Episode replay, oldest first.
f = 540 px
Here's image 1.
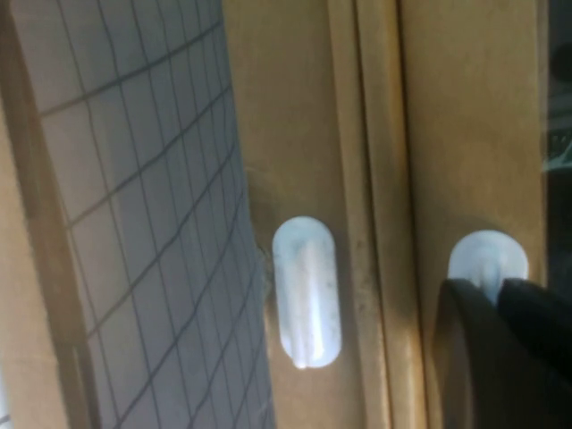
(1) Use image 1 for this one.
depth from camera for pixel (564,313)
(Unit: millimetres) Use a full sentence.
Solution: The distance between the lens and pixel (564,313) is 95 mm.
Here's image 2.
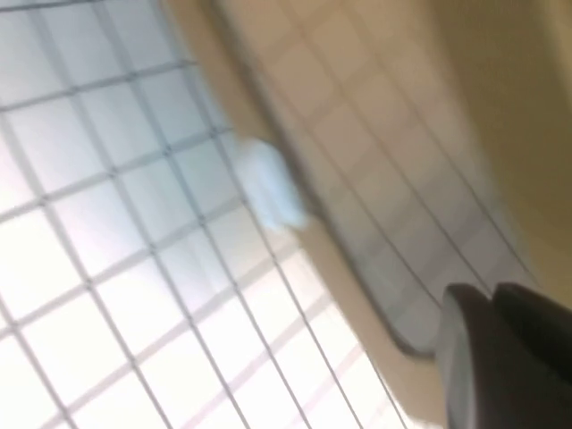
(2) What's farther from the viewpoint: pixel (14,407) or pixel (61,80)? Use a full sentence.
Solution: In terms of distance to the camera, between pixel (14,407) and pixel (61,80) the larger belongs to pixel (61,80).
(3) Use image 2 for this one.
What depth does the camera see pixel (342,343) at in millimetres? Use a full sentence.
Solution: The camera sees pixel (342,343) at a depth of 396 mm.
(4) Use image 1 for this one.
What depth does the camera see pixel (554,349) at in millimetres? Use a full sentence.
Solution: Seen from the camera, pixel (554,349) lies at a depth of 85 mm.
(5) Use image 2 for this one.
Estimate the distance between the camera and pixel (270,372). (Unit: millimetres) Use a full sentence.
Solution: The distance from the camera to pixel (270,372) is 346 mm.
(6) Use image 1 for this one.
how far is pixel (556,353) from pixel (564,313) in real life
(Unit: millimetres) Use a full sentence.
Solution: Pixel (564,313) and pixel (556,353) sit about 16 mm from each other.
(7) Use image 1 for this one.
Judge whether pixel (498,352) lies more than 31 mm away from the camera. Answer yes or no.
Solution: Yes
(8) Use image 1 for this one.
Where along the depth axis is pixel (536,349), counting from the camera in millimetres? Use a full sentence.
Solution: The scene depth at pixel (536,349) is 82 mm.
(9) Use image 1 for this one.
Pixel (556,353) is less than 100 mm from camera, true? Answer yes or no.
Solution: Yes
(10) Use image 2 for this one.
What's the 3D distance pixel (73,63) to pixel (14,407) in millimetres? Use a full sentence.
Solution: The Euclidean distance from pixel (73,63) to pixel (14,407) measures 182 mm.
